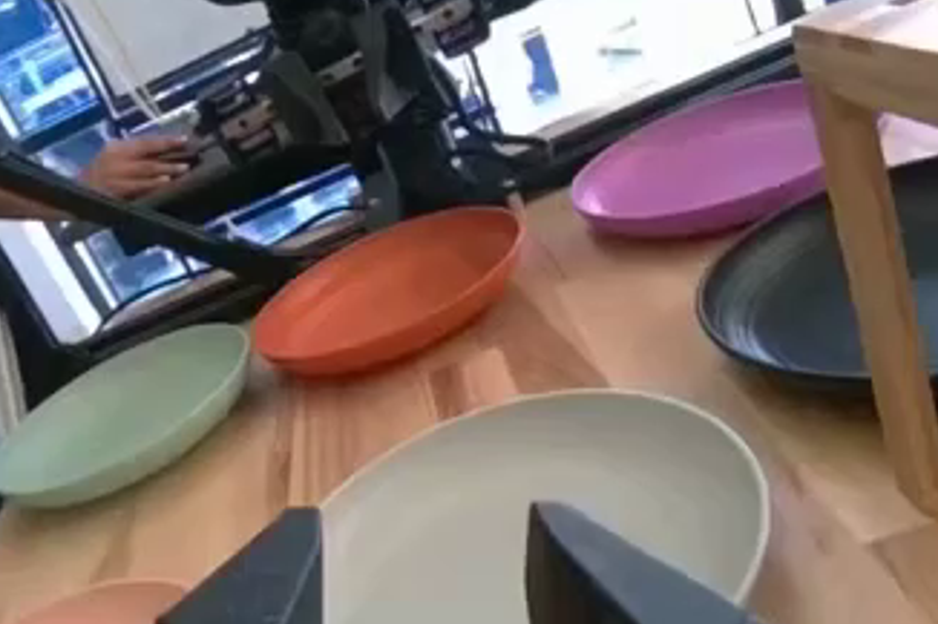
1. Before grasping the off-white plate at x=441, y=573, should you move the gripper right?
Yes
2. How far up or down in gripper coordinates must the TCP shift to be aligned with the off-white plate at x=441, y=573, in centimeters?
Down 15.4 centimeters
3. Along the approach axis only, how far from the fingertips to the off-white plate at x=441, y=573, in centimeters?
23.9 centimeters
